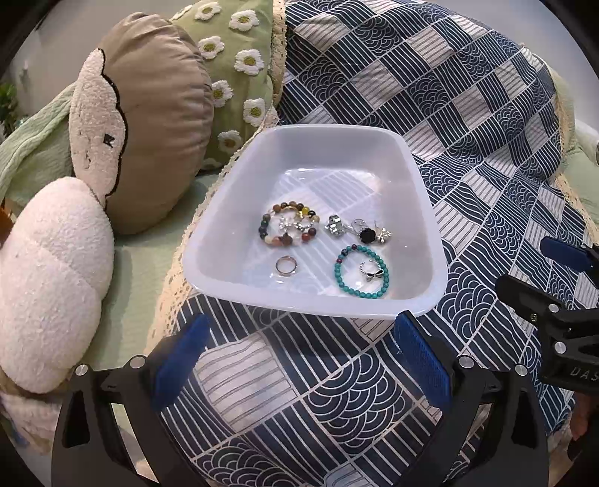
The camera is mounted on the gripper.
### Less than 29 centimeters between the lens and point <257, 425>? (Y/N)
Y

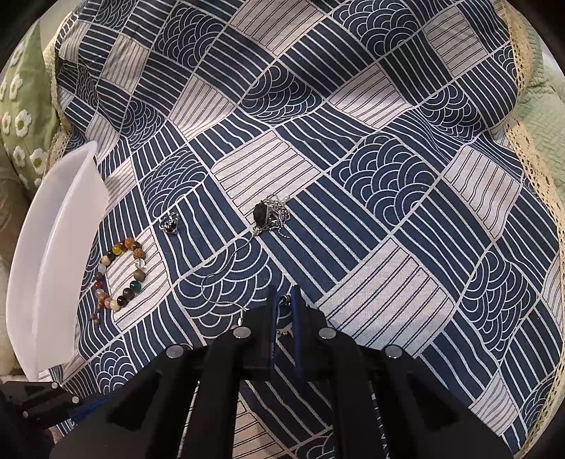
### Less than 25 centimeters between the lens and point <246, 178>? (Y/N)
Y

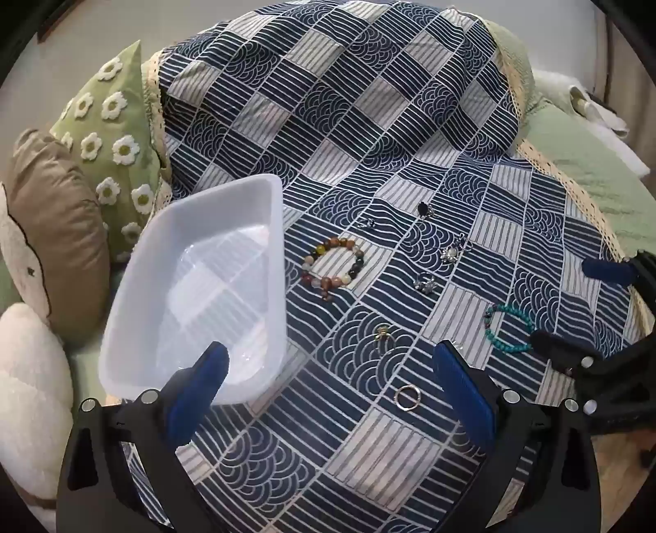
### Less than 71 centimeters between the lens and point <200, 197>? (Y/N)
Y

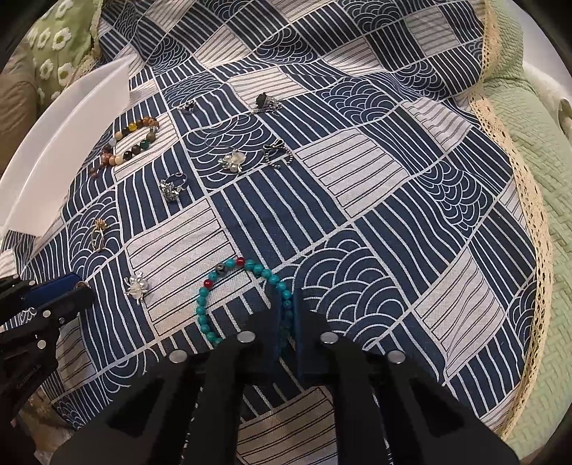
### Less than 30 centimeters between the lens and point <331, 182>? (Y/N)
Y

